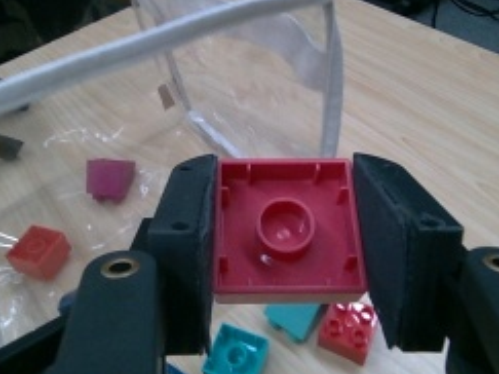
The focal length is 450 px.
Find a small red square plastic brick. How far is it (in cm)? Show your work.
Position in the image: (35, 255)
Edge pixels: (22, 236), (59, 268)
Span in pixels = √((59 − 22)² + (268 − 236)²) = 49 px
Actual span ≈ 3.8 cm
Distance = focal length × actual span ÷ span in pixels = 450 × 3.8 ÷ 49 = 34.9 cm
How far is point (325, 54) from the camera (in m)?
0.220
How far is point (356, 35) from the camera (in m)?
0.533
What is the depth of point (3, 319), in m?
0.317
